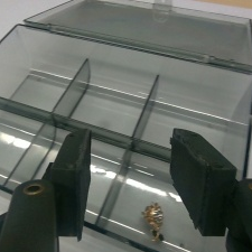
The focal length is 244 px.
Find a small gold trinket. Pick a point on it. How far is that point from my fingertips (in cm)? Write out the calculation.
Where the fingertips would meet: at (128, 148), depth ≈ 11.2 cm
Small gold trinket: at (153, 215), depth ≈ 14.6 cm
Ahead = object depth − fingertip depth = 14.6 − 11.2 = 3.4 cm
Right of the fingertips ≈ 1.7 cm
Down from the fingertips ≈ 4.2 cm
Total distance = √(ahead² + right² + down²) = √(3.4² + 1.7² + 4.2²) = 5.7 cm
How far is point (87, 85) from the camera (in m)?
0.21
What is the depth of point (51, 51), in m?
0.21
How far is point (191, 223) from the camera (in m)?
0.15
